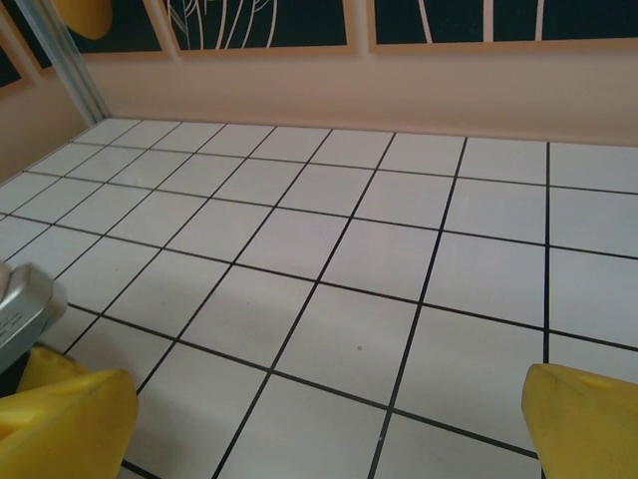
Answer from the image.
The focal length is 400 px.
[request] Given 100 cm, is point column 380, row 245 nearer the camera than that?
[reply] yes
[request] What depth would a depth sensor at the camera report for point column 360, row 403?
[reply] The depth at point column 360, row 403 is 29.0 cm.
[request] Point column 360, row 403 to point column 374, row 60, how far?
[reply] Point column 360, row 403 and point column 374, row 60 are 46.3 cm apart.
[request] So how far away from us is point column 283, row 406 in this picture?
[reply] In this image, the depth of point column 283, row 406 is roughly 29.7 cm.
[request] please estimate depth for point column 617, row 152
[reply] Along the camera's viewing axis, point column 617, row 152 is 46.4 cm out.
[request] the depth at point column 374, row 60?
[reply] The range from the camera to point column 374, row 60 is 55.4 cm.
